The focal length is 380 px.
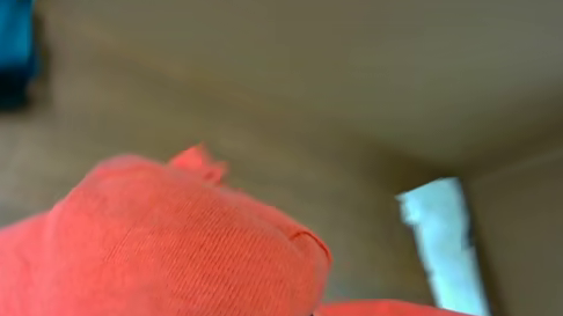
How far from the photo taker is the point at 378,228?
0.816 meters

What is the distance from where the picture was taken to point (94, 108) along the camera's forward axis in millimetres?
589

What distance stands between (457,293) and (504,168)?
394mm

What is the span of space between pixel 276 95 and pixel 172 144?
283 millimetres

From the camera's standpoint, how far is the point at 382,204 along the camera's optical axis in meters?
0.869

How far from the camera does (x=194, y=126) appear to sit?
0.679 meters

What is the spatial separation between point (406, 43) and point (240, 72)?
12.71 inches

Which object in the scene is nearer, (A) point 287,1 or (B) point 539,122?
(A) point 287,1

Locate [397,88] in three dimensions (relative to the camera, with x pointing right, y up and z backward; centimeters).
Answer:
(24.7, 14.7, -81.0)

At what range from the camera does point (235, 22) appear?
0.668 metres

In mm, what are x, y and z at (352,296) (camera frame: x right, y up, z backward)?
(130, -256, -681)

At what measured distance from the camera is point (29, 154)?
1.641ft

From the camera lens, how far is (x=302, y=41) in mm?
703

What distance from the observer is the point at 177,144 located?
0.641m

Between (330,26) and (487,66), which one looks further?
(487,66)

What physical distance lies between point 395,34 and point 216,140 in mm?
378

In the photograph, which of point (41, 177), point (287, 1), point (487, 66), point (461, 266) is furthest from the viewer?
point (461, 266)

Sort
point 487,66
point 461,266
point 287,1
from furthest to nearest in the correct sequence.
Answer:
1. point 461,266
2. point 487,66
3. point 287,1

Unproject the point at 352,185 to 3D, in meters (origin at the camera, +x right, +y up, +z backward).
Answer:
(0.158, -0.063, -0.841)

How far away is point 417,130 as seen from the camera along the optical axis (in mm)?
932

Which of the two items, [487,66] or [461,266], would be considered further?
[461,266]

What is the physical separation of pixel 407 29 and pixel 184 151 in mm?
447

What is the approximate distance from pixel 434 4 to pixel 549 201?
1.978 ft
